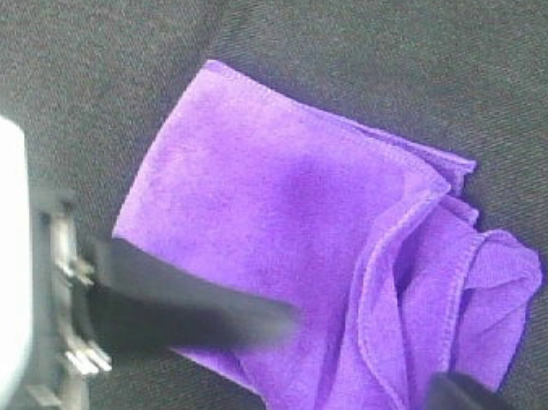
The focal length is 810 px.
Tell me the distance between the camera and the spot at pixel column 166, row 145.
A. 22 cm
B. 39 cm
B.

Ranking the spot at pixel column 349, row 258 and the spot at pixel column 166, row 52 by distance from the camera, which comes out farther?
A. the spot at pixel column 349, row 258
B. the spot at pixel column 166, row 52
B.

Distance of the spot at pixel column 166, row 52 relative to the spot at pixel column 451, row 23?
A. 5 cm
B. 9 cm
C. 15 cm
C.

What's the distance from my viewpoint to the spot at pixel column 130, row 80?
A. 43 cm
B. 22 cm
A.

Let me know the depth of the spot at pixel column 488, row 192.
A. 11 cm
B. 6 cm
C. 20 cm
D. 39 cm
D.

What's the distance from my viewpoint to the spot at pixel column 222, row 159?
A. 14 cm
B. 24 cm
C. 39 cm
C.

